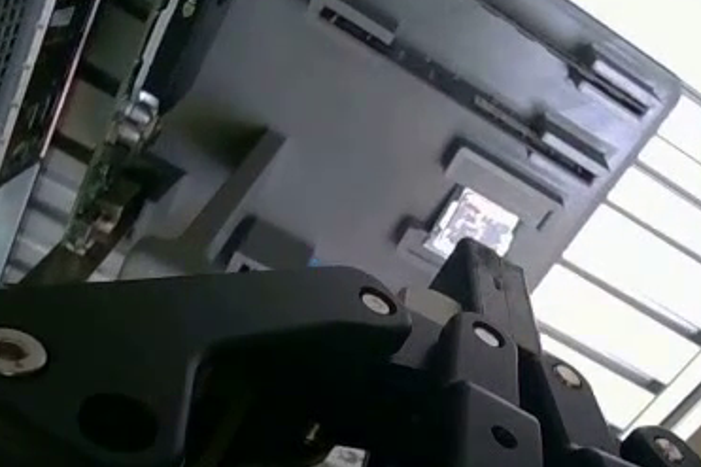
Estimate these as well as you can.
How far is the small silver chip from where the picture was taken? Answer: 356 millimeters.
